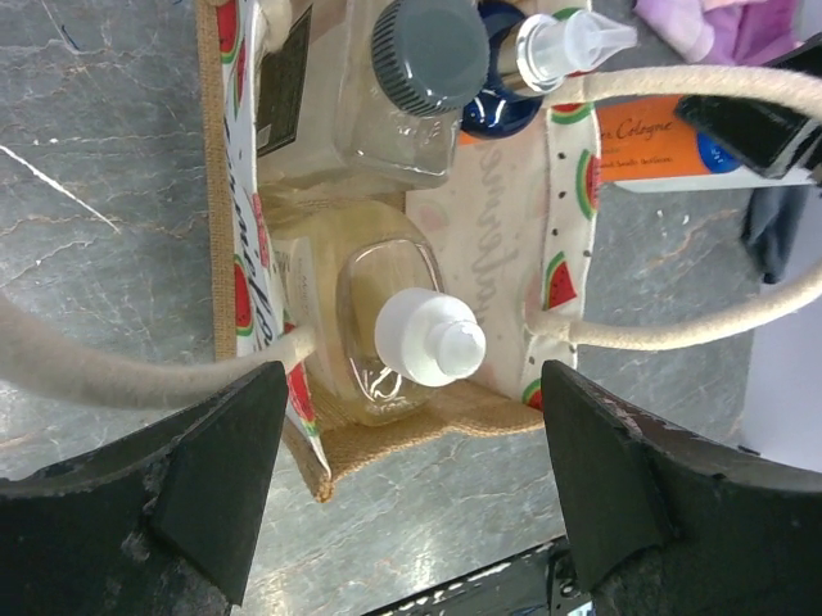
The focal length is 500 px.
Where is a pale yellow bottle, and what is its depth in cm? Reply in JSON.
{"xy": [398, 339], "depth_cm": 15.7}
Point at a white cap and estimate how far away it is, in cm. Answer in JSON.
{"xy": [429, 339], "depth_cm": 15.4}
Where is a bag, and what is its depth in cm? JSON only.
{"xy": [329, 445], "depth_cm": 18.9}
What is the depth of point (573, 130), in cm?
23.3
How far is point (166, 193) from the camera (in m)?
0.272
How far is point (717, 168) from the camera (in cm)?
31.0
